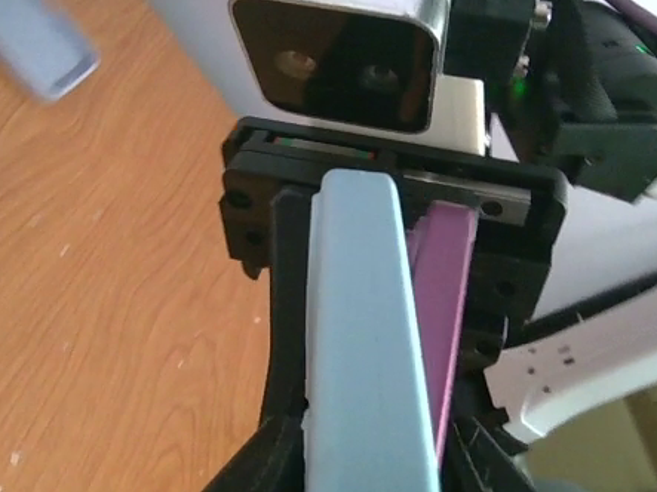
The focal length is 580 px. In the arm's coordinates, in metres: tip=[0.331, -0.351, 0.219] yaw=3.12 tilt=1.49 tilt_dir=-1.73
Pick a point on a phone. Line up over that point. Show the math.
Phone: at (365, 386)
Spot straight below the gripper: left of the picture
Offset right in the picture ≈ -0.023 m (as if seen from straight overhead; perspective puts the point's pixel right of the landing spot)
Offset up in the picture ≈ -0.010 m
Picture right, in the arm's axes = (cos(yaw), sin(yaw)) = (cos(3.12), sin(3.12)) = (-1.000, 0.022)
Picture up, in the arm's axes = (-sin(yaw), cos(yaw)) = (-0.022, -1.000)
Move = offset right × picture right + offset up × picture up = -0.023 × (-1.000, 0.022) + (-0.010) × (-0.022, -1.000) = (0.023, 0.009) m
Goal = tip + move = (0.331, -0.351) + (0.023, 0.009) = (0.354, -0.342) m
Length of the move = √(0.023² + 0.009²) = 0.025 m
Already lined up (within 0.02 m)? 0.025 ≥ 0.02, so no
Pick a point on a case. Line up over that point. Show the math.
Case: at (438, 304)
Spot straight below the gripper: left of the picture
Offset right in the picture ≈ 0.014 m
Offset up in the picture ≈ 0.044 m
Picture right, in the arm's axes = (cos(yaw), sin(yaw)) = (cos(3.12), sin(3.12)) = (-1.000, 0.022)
Picture up, in the arm's axes = (-sin(yaw), cos(yaw)) = (-0.022, -1.000)
Move = offset right × picture right + offset up × picture up = 0.014 × (-1.000, 0.022) + 0.044 × (-0.022, -1.000) = (-0.015, -0.044) m
Goal = tip + move = (0.331, -0.351) + (-0.015, -0.044) = (0.316, -0.395) m
Length of the move = √((-0.015)² + (-0.044)²) = 0.046 m
Already lined up (within 0.02 m)? 0.046 ≥ 0.02, so no
